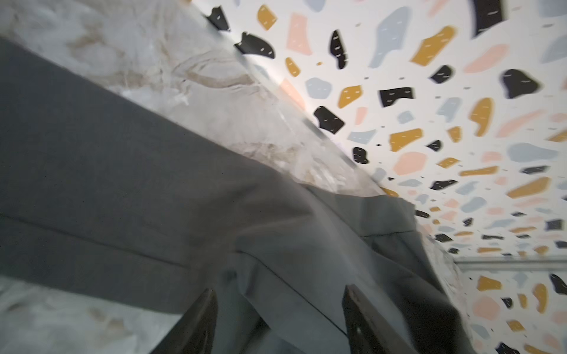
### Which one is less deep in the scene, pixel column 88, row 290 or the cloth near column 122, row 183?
Pixel column 88, row 290.

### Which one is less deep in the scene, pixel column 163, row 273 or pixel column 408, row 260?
Pixel column 163, row 273.

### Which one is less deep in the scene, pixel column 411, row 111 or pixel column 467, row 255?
Pixel column 411, row 111.

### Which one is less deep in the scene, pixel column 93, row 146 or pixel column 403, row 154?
Pixel column 93, row 146.

